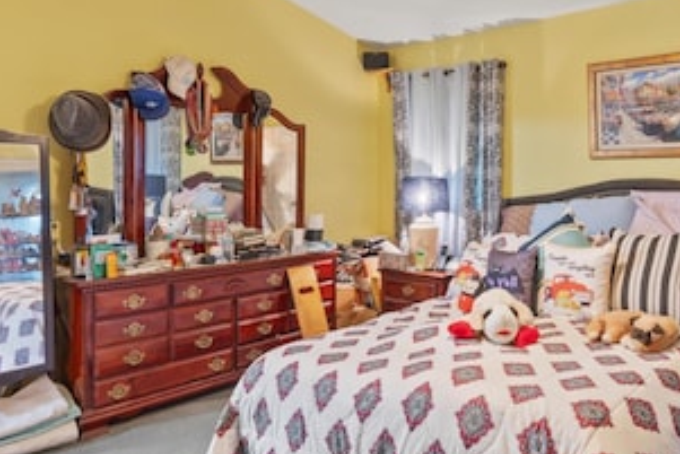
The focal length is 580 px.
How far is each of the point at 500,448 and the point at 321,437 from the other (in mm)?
676

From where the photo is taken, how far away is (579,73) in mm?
3513

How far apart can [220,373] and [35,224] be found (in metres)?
1.28

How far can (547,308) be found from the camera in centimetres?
265

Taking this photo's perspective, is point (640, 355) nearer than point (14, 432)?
Yes

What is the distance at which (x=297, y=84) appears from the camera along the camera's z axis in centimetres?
441

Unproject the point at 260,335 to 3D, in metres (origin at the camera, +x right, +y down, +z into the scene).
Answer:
(-0.44, 0.66, 3.91)

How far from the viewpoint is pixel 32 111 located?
3.39 m

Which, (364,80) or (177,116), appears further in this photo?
(364,80)

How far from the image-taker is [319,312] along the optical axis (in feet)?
13.1

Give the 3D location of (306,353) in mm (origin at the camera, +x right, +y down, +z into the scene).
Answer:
(-96, 467, 2326)

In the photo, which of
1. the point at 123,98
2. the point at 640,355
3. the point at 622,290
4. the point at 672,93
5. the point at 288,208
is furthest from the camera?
the point at 288,208

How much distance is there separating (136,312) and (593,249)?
2410mm

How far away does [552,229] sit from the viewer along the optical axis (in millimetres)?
3111

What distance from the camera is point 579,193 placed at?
3.47 m

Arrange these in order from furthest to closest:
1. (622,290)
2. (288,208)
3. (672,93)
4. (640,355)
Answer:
1. (288,208)
2. (672,93)
3. (622,290)
4. (640,355)

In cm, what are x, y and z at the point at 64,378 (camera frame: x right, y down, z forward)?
(-138, 77, 355)

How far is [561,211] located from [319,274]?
171 cm

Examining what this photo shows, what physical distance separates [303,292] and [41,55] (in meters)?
1.96

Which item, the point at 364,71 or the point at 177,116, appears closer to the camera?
the point at 177,116

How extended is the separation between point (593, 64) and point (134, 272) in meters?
2.95

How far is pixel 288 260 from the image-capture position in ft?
13.0

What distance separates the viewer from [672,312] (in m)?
2.33
